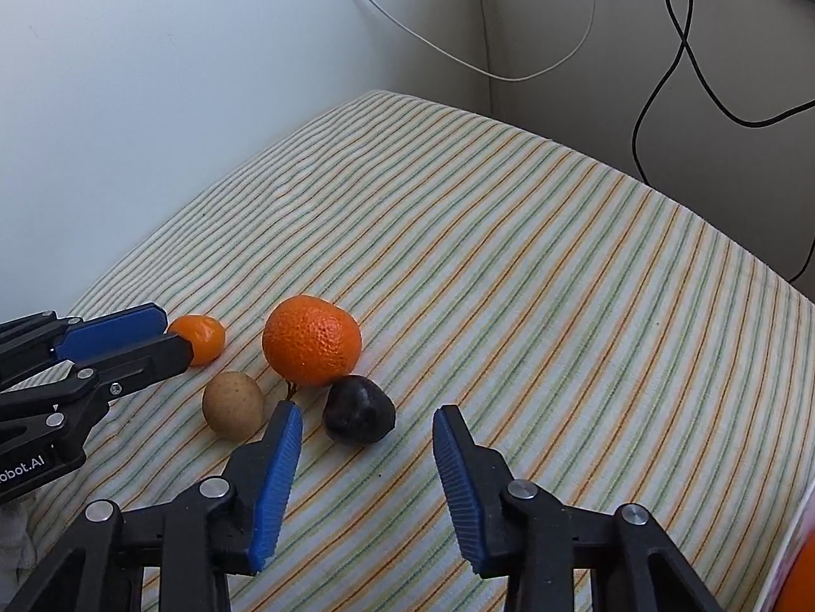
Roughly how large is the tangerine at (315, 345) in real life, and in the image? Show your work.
Real size ≈ 3.4 cm
Endpoints: (266, 321), (355, 365)
Size in pixels = sqrt((355 - 266)^2 + (365 - 321)^2) = 99 px
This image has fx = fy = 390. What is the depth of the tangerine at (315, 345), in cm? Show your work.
Distance from the camera = focal length * real size / size in pixels = 390 * 3.4 / 99 = 13.4 cm
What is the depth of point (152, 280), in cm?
21.0
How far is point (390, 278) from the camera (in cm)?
16.8
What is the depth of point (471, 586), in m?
0.093
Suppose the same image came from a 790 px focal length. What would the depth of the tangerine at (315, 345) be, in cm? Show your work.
Distance from the camera = focal length * real size / size in pixels = 790 * 3.4 / 99 = 27.1 cm
